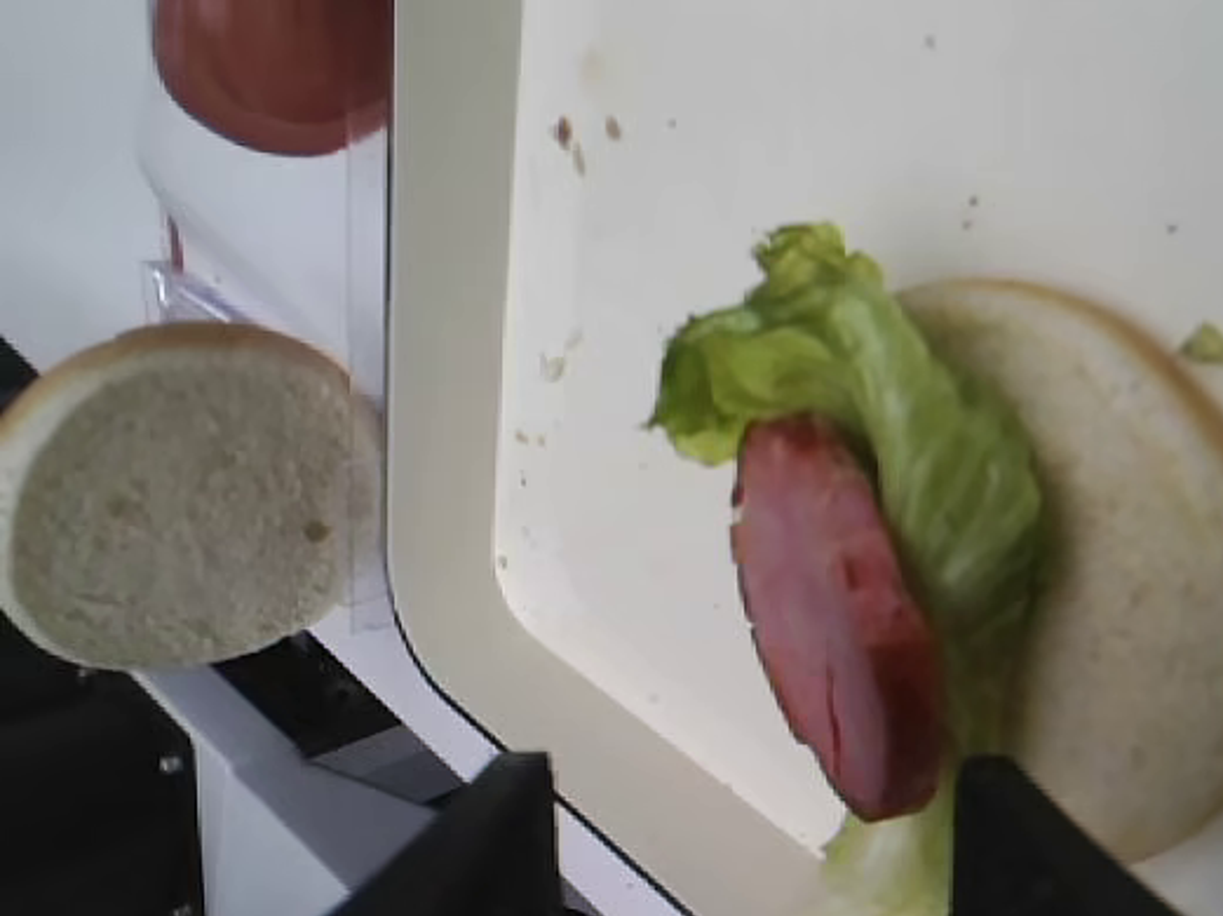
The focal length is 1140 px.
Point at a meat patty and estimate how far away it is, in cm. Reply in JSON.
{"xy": [848, 647], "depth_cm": 14.8}
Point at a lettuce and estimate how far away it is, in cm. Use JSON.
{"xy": [822, 341], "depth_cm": 15.1}
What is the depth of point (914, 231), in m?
0.179
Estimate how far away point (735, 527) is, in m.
0.190
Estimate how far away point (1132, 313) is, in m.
0.156
